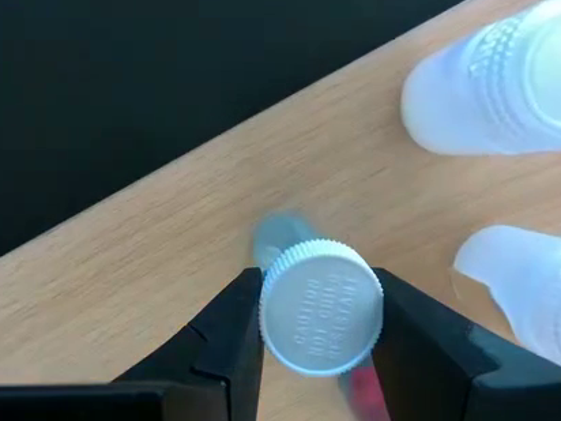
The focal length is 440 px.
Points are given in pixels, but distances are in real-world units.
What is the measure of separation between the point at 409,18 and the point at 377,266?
10.8 centimetres

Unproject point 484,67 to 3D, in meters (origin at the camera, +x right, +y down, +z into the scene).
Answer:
(0.046, -0.033, 0.101)

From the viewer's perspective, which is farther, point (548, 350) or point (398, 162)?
point (398, 162)

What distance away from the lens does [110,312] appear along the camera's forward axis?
14.7 centimetres

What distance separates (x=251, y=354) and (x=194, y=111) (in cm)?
12.9

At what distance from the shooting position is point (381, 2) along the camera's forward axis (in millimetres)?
186

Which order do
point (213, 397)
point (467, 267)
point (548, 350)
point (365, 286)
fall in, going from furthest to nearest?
point (467, 267), point (548, 350), point (365, 286), point (213, 397)

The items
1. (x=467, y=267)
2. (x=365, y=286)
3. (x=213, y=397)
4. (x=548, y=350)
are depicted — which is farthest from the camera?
(x=467, y=267)

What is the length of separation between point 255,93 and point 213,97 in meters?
0.018

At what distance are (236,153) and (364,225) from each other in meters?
0.049

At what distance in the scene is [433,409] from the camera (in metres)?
0.068

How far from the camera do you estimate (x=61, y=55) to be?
0.590 feet

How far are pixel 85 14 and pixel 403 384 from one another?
17.9 cm

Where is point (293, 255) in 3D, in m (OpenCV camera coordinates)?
(0.003, 0.009, 0.091)

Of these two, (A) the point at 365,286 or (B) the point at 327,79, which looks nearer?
(A) the point at 365,286

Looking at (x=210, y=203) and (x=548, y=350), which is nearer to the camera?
(x=548, y=350)

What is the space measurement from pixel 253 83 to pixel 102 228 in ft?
0.280

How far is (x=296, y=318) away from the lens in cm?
9.0

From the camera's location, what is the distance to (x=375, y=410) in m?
0.130

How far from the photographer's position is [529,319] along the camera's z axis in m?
0.116

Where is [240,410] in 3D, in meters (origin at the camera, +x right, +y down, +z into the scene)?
(-0.007, 0.032, 0.071)

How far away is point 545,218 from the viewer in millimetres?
155

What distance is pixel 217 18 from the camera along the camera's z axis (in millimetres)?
183
